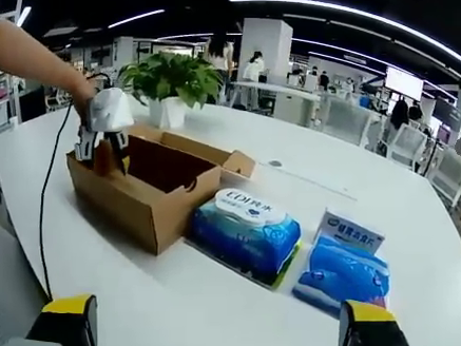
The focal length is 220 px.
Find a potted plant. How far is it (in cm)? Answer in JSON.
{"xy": [174, 82], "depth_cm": 69.2}
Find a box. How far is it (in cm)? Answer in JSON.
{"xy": [153, 191], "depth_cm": 44.5}
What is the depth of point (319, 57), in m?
5.16
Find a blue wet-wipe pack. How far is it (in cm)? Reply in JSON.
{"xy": [245, 231], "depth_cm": 29.0}
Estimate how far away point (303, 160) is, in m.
0.66
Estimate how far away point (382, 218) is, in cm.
43.1
